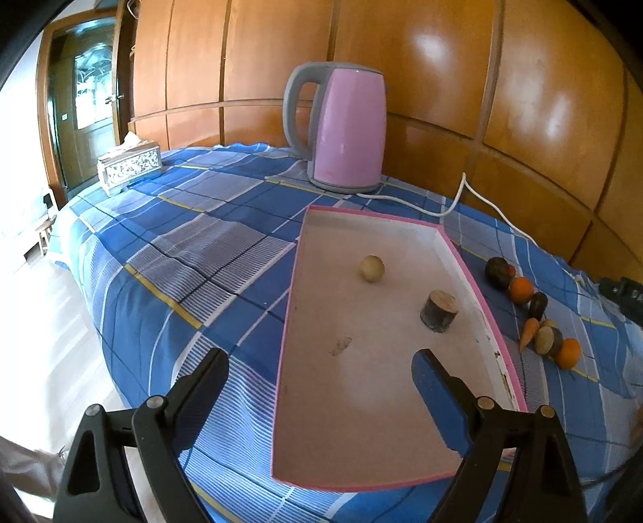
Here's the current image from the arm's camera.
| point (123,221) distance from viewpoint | 0.33 metres |
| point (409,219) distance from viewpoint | 0.32 metres |
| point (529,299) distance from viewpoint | 0.25 metres |
